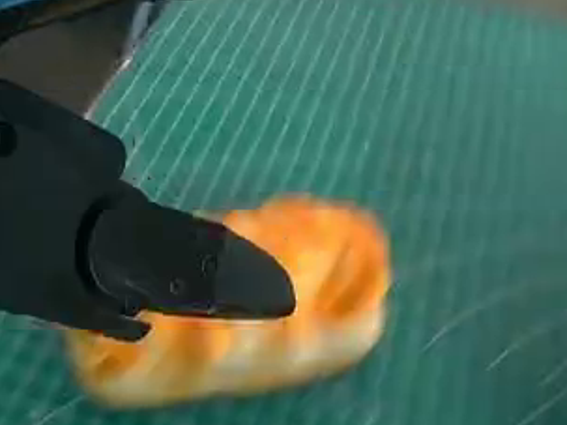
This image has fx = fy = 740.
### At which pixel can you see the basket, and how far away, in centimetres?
I can't tell, because I don't see any basket.

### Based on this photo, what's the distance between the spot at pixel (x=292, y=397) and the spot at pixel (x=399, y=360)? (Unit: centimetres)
Approximately 4.3 centimetres

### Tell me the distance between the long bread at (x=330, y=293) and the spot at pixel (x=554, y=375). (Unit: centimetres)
Approximately 9.5 centimetres

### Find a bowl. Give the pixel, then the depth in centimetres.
This photo doesn't show any bowl.

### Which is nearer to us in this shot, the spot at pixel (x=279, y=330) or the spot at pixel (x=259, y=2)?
The spot at pixel (x=279, y=330)

